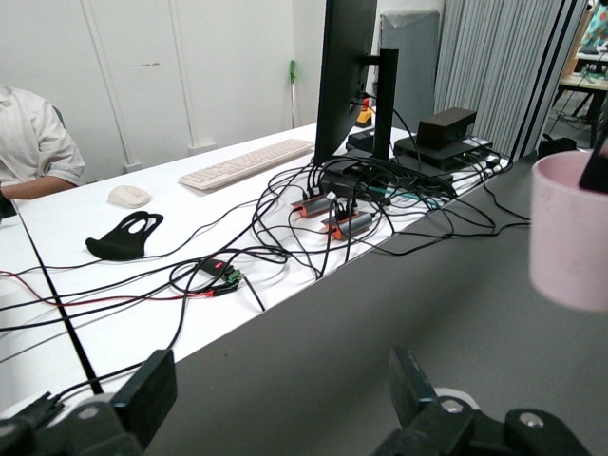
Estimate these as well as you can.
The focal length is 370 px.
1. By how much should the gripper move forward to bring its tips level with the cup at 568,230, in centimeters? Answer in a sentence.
Depth-wise, along the approach, the cup at 568,230 lies in front of the fingers by 11 centimeters.
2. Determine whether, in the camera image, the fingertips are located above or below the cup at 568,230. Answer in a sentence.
In the camera image, the fingertips are below the cup at 568,230.
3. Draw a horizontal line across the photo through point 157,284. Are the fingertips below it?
Yes.
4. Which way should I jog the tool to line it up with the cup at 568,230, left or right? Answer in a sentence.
With respect to the fingers, the cup at 568,230 is located on the right.
